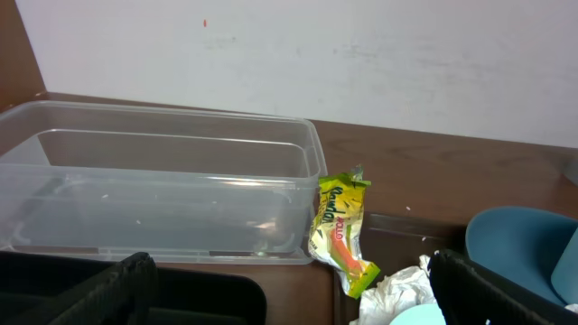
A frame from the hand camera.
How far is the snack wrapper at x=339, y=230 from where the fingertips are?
approx. 178 millimetres
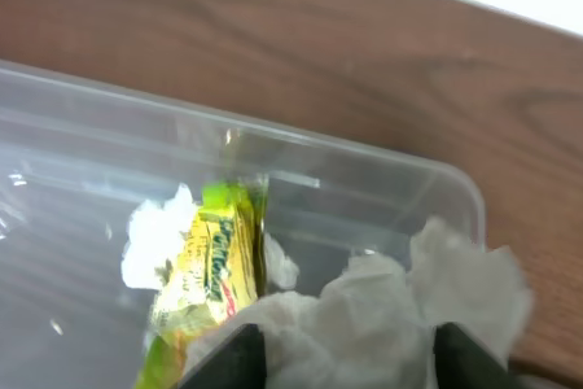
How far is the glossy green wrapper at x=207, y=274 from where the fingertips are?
approx. 114 millimetres
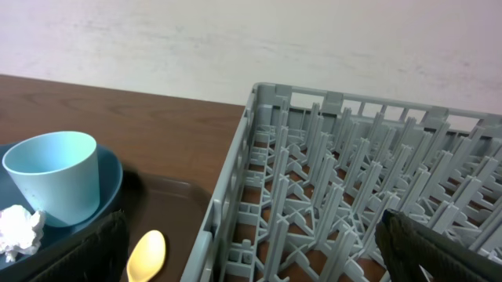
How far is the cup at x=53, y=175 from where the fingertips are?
approx. 217 millimetres
